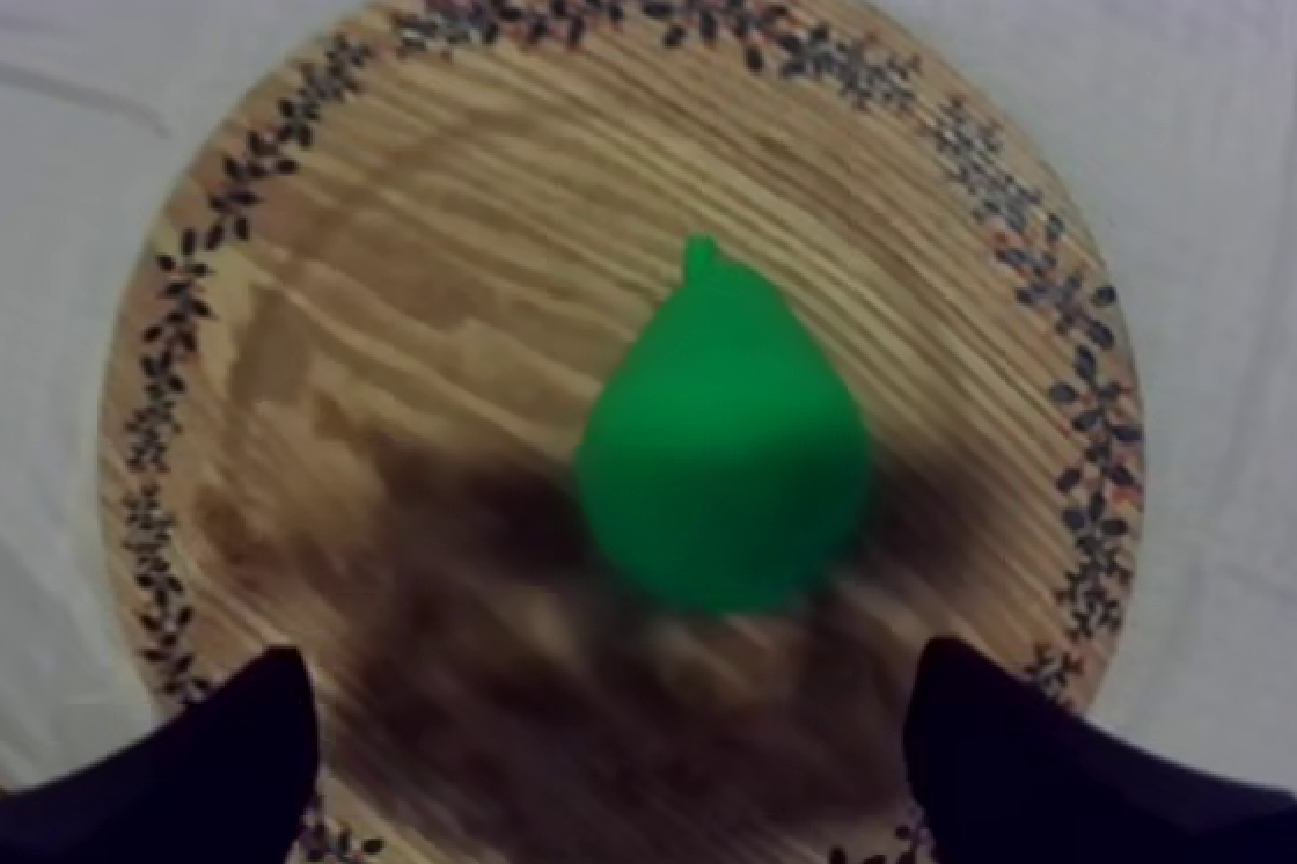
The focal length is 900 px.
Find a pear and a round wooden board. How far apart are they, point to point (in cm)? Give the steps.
Pear: at (721, 462), depth ~ 18.9 cm
Round wooden board: at (408, 269), depth ~ 25.4 cm
Difference in the image plane ~ 9.7 cm
Depth difference = 25.4 - 18.9 = 6.5 cm
Straight-line distance = sqrt(difference in the image plane**2 + depth difference**2) = sqrt(9.7**2 + 6.5**2) = 11.7 cm
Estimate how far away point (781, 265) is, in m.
0.234
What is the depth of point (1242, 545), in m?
0.214
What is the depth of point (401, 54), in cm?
24.5
